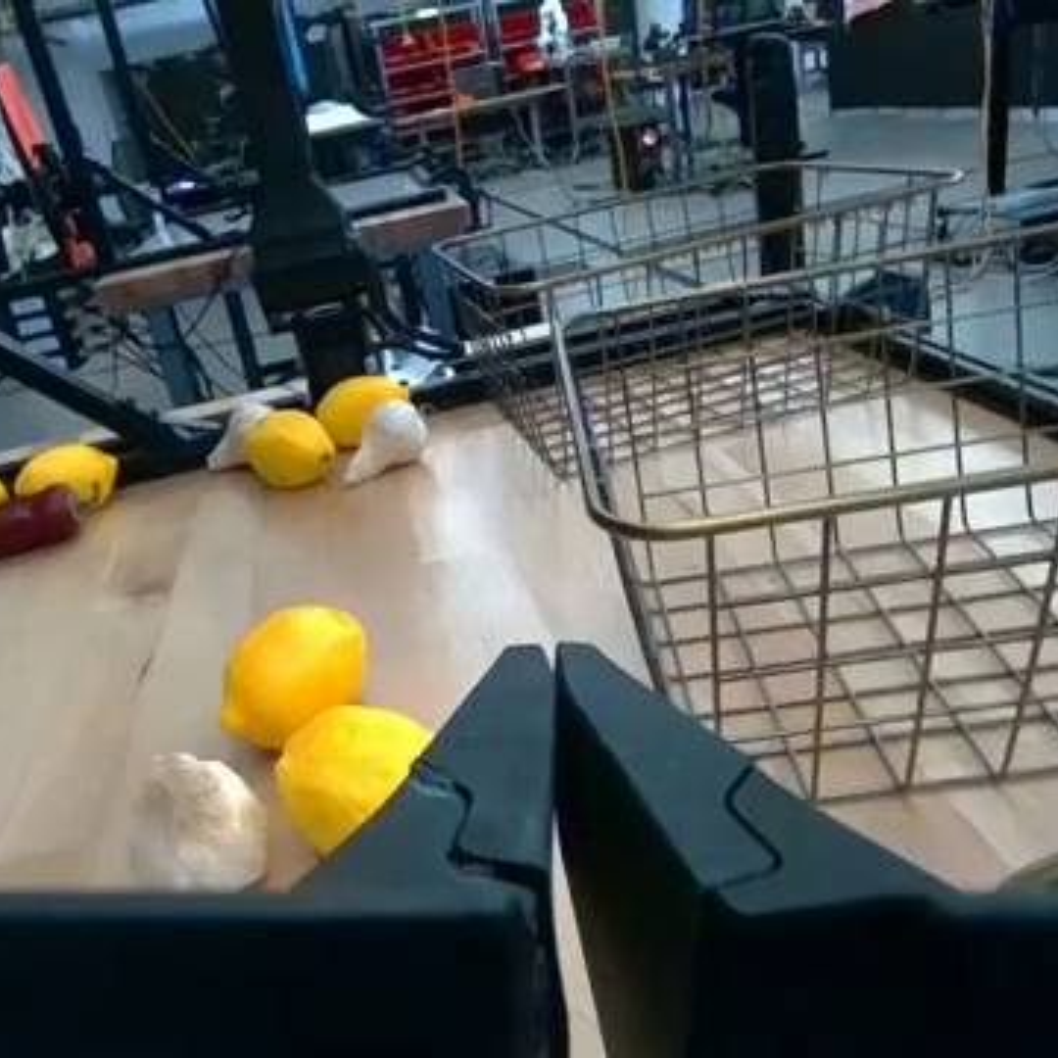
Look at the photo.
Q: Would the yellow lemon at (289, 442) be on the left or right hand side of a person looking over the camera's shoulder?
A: Left.
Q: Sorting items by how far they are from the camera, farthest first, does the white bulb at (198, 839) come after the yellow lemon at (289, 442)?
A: Yes.
